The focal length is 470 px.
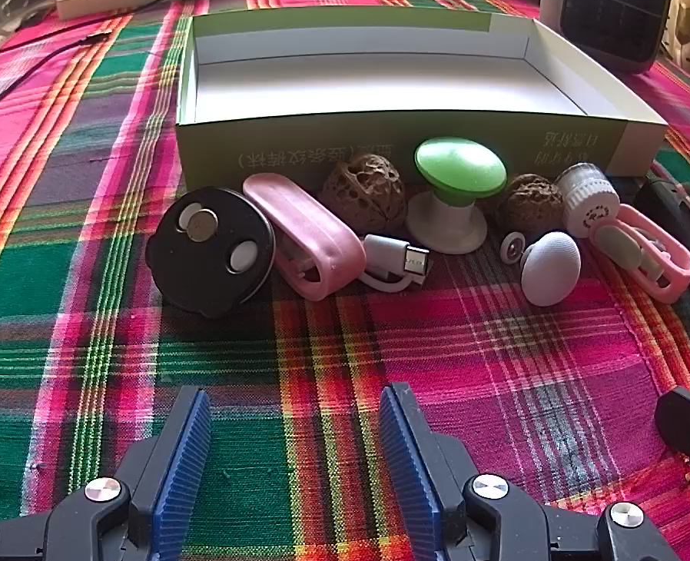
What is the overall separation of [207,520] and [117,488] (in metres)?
0.04

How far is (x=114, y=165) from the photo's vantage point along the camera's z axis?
0.648ft

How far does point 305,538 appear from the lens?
0.341ft

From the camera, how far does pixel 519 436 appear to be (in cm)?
12.5

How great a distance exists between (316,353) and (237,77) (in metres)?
0.19

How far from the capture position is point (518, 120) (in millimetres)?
178

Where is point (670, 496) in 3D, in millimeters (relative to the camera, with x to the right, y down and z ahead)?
(104, 66, 111)

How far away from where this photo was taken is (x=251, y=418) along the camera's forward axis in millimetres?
124

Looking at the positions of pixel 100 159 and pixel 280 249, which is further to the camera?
pixel 100 159

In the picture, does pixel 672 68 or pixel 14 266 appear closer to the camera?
pixel 14 266

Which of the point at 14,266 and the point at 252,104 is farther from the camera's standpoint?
the point at 252,104

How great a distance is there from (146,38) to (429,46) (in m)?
0.22

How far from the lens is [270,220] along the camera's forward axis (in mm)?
144

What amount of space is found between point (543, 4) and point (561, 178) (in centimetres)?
25.7

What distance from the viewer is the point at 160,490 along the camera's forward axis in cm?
7.5

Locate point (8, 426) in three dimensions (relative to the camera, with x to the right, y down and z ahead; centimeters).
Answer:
(-10.0, 4.5, 11.2)

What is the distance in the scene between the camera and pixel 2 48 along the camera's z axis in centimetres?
33.6

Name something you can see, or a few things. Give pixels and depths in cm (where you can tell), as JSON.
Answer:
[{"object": "upright green-topped white knob", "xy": [455, 197], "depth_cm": 16.0}, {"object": "pink case", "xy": [305, 236], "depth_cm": 14.0}, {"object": "round black disc", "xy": [210, 251], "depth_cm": 14.1}, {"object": "white cable plug", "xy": [397, 259]}]
